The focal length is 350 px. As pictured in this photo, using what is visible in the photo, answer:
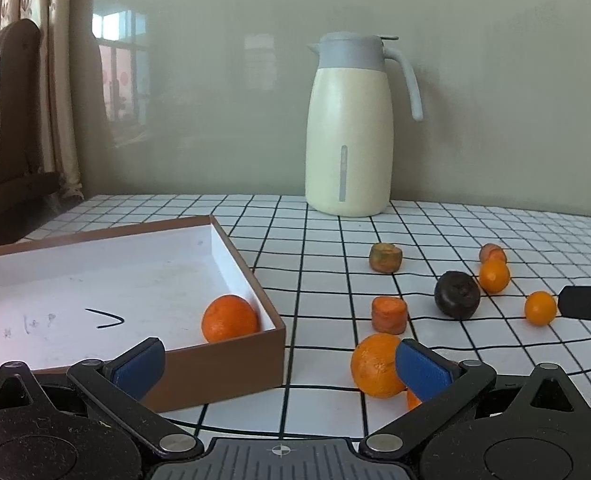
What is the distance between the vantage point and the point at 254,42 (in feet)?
1.796

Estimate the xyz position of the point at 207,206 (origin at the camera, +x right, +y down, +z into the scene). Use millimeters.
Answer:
(-139, -54, 550)

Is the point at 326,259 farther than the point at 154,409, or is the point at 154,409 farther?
the point at 326,259

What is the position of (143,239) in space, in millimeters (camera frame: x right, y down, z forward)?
(-157, -1, 341)

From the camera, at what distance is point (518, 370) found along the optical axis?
20.9 cm

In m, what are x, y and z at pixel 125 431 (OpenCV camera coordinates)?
(-0.036, 0.040, 0.060)

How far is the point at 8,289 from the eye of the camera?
27.8 centimetres

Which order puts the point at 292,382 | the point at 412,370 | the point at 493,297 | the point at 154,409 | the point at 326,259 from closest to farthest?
the point at 412,370, the point at 154,409, the point at 292,382, the point at 493,297, the point at 326,259

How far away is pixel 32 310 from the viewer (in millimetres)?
255

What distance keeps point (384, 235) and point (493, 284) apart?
0.171m

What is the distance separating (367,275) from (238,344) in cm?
19.6

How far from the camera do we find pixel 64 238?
1.020 ft

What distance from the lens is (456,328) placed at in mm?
263

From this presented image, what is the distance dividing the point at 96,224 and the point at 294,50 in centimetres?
43.4

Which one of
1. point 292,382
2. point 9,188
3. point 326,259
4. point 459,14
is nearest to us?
point 292,382

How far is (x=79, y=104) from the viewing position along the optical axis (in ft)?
1.955

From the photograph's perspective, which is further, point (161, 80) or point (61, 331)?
point (161, 80)

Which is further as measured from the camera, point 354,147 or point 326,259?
point 354,147

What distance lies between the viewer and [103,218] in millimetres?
500

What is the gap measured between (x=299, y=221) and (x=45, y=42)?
635 millimetres

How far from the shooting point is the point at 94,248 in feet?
1.057

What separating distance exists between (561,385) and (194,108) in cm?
64.9
